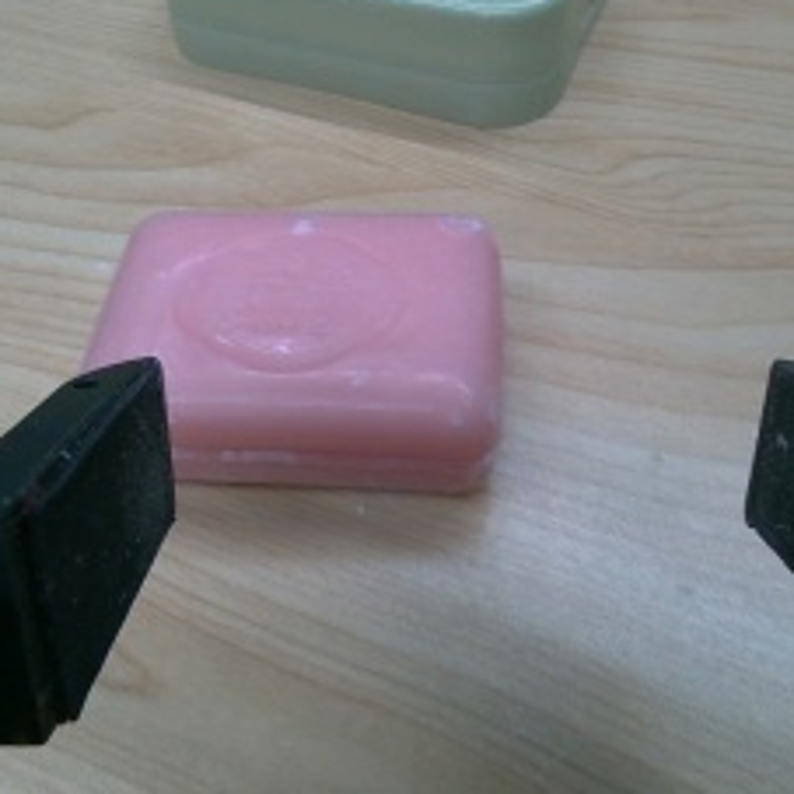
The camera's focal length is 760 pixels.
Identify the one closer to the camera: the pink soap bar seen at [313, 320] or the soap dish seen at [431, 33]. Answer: The pink soap bar, by the look of it.
